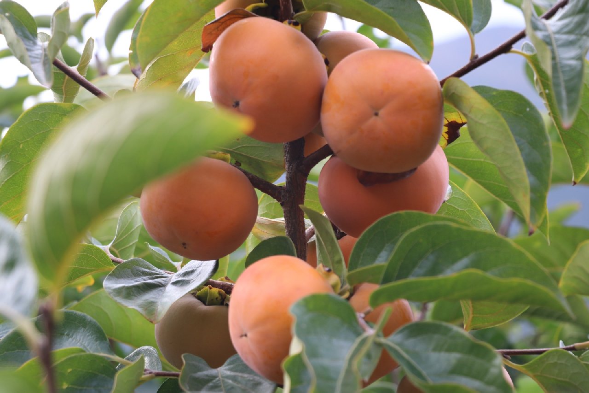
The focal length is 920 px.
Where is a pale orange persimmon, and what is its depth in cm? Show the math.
Location: (269, 310)
Endpoints: (250, 366), (288, 256)
Span in the image = √((288 - 250)² + (366 - 256)²) = 116 px
Actual span ≈ 6.5 cm
Distance from the camera = focal length · actual span / span in the image = 920 · 6.5 / 116 = 51.6 cm
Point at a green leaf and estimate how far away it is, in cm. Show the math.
Location: (112, 166)
Endpoints: (27, 231), (197, 104)
Span in the image = √((197 - 27)² + (231 - 104)²) = 212 px
Actual span ≈ 9.7 cm
Distance from the camera = focal length · actual span / span in the image = 920 · 9.7 / 212 = 42.1 cm
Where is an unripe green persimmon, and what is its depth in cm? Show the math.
Location: (195, 332)
Endpoints: (155, 324), (230, 340)
Span in the image = √((230 - 155)² + (340 - 324)²) = 77 px
Actual span ≈ 5.4 cm
Distance from the camera = focal length · actual span / span in the image = 920 · 5.4 / 77 = 64.5 cm
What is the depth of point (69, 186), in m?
0.42
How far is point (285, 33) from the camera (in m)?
0.57
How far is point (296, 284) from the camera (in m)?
0.52
